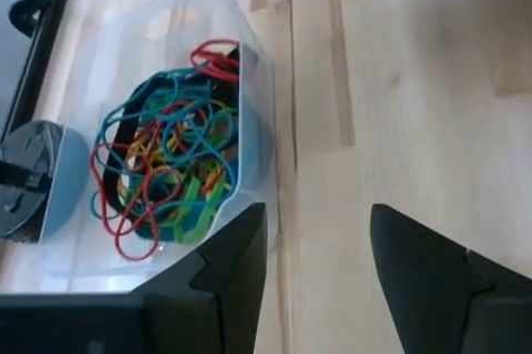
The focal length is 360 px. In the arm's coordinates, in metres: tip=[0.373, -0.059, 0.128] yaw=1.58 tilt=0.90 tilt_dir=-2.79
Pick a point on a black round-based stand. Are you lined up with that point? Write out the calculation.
Black round-based stand: at (17, 173)
Spot straight below the gripper: (388, 278)
Gap right in the picture: about -0.346 m
Gap up in the picture: about 0.120 m
Picture right, in the arm's axes = (cos(yaw), sin(yaw)) = (cos(1.58), sin(1.58)) = (-0.009, 1.000)
Picture up, in the arm's axes = (-sin(yaw), cos(yaw)) = (-1.000, -0.009)
Move = gap right * picture right + gap up * picture up = -0.346 * (-0.009, 1.000) + 0.120 * (-1.000, -0.009) = (-0.117, -0.347) m
Target = tip + move = (0.373, -0.059) + (-0.117, -0.347) = (0.256, -0.406) m
Distance to move = sqrt((-0.117)^2 + (-0.347)^2) = 0.366 m
Lined up (within 0.02 m)? 0.366 >= 0.02, so no
